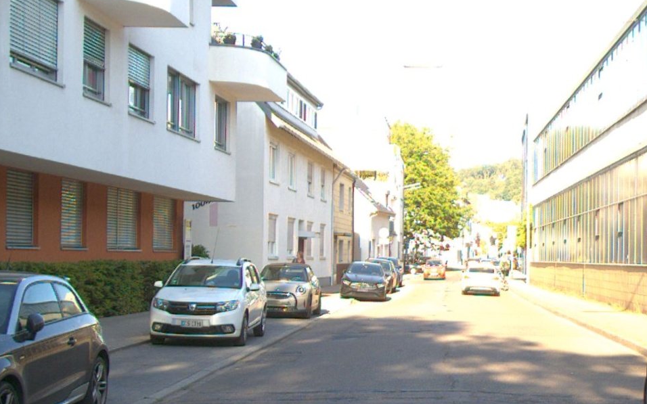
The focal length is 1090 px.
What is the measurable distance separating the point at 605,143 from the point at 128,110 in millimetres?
18830

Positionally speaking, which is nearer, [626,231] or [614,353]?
[614,353]

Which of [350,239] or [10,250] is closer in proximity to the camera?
[10,250]

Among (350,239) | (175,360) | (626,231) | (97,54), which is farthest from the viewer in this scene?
(350,239)

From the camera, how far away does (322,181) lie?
54381 mm

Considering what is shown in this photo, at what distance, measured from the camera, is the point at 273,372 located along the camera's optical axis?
15.7 meters

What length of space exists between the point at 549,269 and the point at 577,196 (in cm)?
1057

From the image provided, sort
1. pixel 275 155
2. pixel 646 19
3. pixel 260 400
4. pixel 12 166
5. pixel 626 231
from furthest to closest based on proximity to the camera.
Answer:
1. pixel 275 155
2. pixel 626 231
3. pixel 646 19
4. pixel 12 166
5. pixel 260 400

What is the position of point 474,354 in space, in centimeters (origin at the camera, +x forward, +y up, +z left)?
(1790, -241, -249)

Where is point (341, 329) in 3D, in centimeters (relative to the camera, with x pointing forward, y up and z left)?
(2523, -280, -41)

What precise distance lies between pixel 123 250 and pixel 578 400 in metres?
19.9

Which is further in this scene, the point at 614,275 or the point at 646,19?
the point at 614,275

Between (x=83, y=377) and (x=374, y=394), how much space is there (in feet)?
11.1

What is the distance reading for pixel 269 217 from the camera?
136ft

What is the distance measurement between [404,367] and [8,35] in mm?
8945

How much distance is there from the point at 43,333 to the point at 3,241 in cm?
1336

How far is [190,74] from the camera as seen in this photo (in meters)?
30.6

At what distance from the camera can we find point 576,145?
45.8m

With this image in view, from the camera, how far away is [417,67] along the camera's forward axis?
36.8 metres

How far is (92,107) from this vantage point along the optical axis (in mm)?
23271

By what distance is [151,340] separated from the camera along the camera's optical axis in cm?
2076

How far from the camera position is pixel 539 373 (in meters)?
15.2

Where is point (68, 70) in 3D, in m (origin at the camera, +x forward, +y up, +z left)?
(22.00, 2.41, 4.89)
